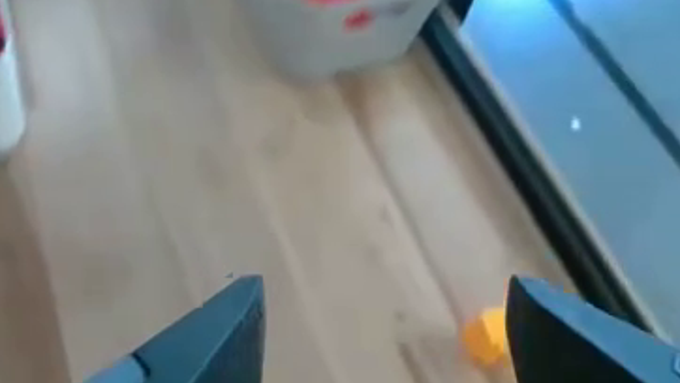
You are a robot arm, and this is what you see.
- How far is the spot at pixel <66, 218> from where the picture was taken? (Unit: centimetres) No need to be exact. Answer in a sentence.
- The camera sees the spot at pixel <66, 218> at a depth of 37 cm.
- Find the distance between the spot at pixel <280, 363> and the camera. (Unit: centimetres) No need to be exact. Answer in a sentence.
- In this image, the depth of the spot at pixel <280, 363> is roughly 35 cm.
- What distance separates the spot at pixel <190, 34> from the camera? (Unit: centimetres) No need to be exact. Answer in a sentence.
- The estimated depth of the spot at pixel <190, 34> from the camera is 47 cm.
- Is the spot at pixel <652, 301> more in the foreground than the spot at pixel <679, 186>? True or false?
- true
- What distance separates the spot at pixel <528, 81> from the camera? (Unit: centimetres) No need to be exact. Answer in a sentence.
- From where the picture was taken, the spot at pixel <528, 81> is about 189 cm away.
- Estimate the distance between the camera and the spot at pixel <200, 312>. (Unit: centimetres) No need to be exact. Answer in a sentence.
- Looking through the camera, the spot at pixel <200, 312> is about 9 cm away.
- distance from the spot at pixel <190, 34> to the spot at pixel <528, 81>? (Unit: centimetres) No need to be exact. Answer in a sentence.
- The real-world distance between the spot at pixel <190, 34> and the spot at pixel <528, 81> is approximately 159 cm.
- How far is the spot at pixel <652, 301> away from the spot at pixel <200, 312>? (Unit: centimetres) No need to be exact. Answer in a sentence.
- The distance from the spot at pixel <652, 301> to the spot at pixel <200, 312> is 168 cm.
